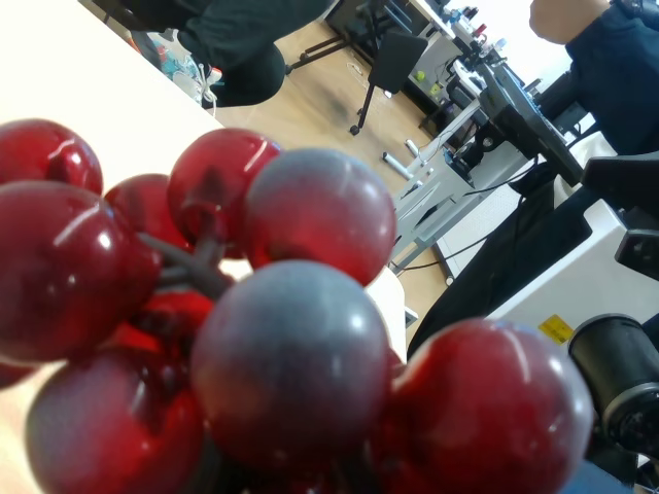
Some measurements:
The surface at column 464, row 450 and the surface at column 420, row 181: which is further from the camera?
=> The surface at column 420, row 181
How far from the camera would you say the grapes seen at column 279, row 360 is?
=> 0.07 m
